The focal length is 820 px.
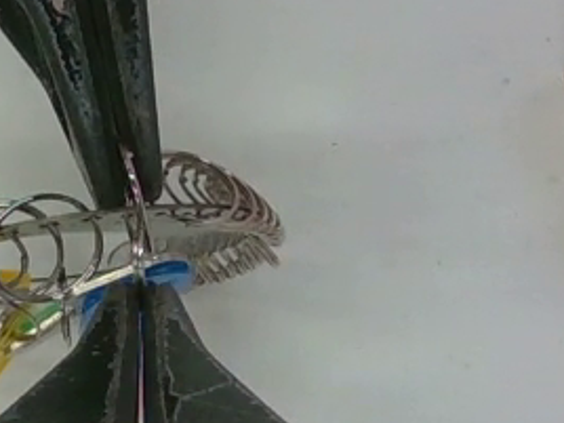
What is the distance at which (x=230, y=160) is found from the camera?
30.1 cm

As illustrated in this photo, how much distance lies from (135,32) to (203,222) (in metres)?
0.046

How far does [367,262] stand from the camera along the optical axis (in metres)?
0.307

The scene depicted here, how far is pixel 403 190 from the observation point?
1.046ft

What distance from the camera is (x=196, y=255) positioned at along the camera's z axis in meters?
0.169

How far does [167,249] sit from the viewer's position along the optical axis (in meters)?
0.157

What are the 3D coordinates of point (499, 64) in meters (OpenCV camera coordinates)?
(0.086, -0.059, 0.347)

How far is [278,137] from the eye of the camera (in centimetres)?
30.9

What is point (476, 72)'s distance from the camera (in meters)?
0.342

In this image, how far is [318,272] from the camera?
0.300 metres

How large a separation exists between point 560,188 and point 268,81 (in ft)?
0.403

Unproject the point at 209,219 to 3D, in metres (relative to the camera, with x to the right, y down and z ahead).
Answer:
(-0.015, 0.002, 0.166)

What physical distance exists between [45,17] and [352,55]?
215 mm

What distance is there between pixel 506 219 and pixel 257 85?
108 millimetres

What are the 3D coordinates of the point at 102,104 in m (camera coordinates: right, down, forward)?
(-0.030, -0.018, 0.135)

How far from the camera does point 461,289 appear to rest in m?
0.316

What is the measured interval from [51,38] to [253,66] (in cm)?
19.0

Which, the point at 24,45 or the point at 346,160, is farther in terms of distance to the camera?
the point at 346,160

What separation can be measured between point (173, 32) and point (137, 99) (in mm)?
177
